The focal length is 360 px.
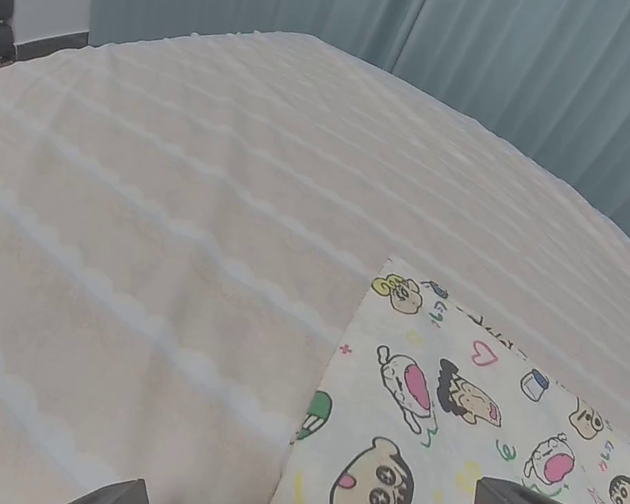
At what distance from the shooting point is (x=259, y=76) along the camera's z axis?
0.583 m

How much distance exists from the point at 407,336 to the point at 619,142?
137.4 cm

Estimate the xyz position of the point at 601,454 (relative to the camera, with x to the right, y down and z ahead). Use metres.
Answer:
(0.247, 0.161, 0.223)

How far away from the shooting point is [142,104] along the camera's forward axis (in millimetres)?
379

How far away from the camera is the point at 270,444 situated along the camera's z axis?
0.159m

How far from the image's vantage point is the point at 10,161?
0.242 m

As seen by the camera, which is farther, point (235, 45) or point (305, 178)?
point (235, 45)

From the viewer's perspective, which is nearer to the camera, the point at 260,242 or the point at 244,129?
the point at 260,242

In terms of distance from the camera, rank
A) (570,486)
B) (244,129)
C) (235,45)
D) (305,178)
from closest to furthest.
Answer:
(570,486)
(305,178)
(244,129)
(235,45)

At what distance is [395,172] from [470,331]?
25.4cm

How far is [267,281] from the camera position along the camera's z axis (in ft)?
0.790

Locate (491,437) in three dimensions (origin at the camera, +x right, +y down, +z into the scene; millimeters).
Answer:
(120, 121, 205)

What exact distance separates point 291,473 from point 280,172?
28.1 centimetres

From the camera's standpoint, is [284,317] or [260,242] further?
[260,242]

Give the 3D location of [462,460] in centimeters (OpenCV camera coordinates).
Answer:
(9.1, 12.4, 18.5)

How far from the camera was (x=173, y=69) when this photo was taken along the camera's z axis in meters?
0.497

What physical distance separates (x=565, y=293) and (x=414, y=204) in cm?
23.6

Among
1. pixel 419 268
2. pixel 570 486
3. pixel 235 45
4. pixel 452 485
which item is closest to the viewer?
pixel 452 485

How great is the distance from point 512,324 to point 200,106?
1.376ft

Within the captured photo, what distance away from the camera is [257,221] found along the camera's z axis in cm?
28.5

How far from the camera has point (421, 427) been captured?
7.57 inches

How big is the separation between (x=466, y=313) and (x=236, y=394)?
0.210 metres

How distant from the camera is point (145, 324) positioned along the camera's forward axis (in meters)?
0.184
